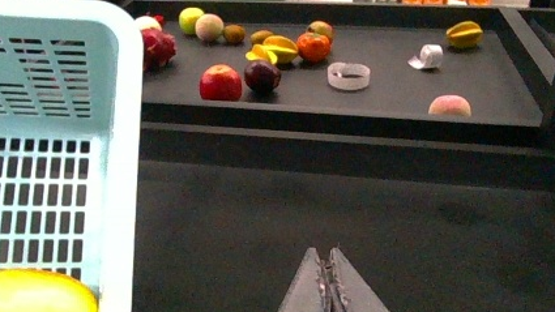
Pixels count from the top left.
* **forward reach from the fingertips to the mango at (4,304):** 0.218 m
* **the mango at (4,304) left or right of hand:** left
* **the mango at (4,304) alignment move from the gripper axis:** left 0.220 m, down 0.249 m
